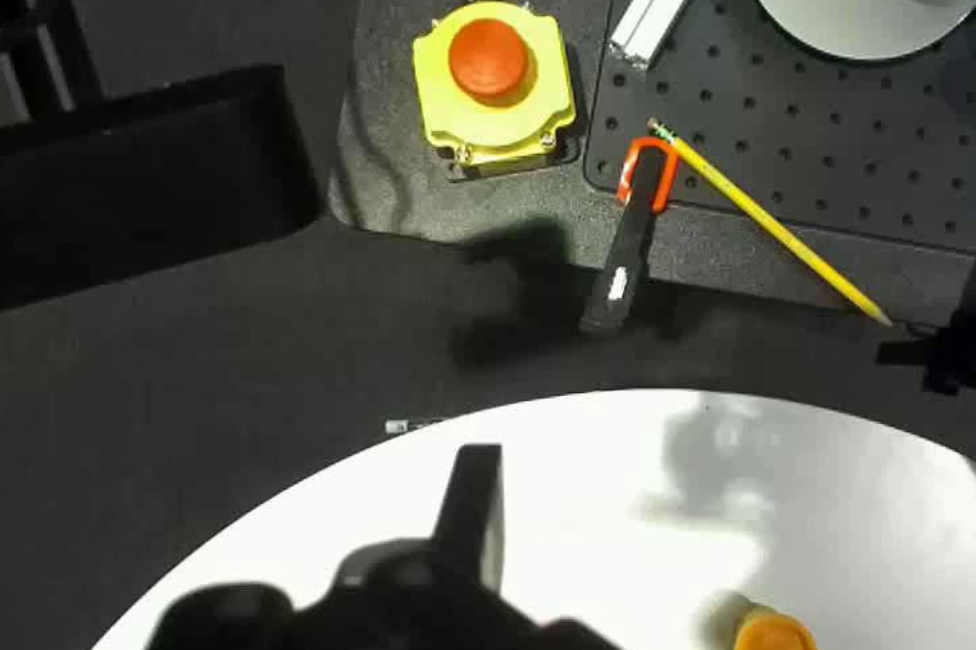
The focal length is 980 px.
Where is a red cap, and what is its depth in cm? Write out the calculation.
Location: (490, 52)
Opposite edges: (463, 28), (512, 90)
Size in pixels = √((512 - 463)² + (90 - 28)²) = 79 px
True size ≈ 4.4 cm
Depth = focal length × true size / size in pixels = 980 × 4.4 / 79 = 54.6 cm
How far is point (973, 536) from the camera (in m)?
0.656
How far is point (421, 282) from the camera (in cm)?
150.2
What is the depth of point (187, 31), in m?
1.478
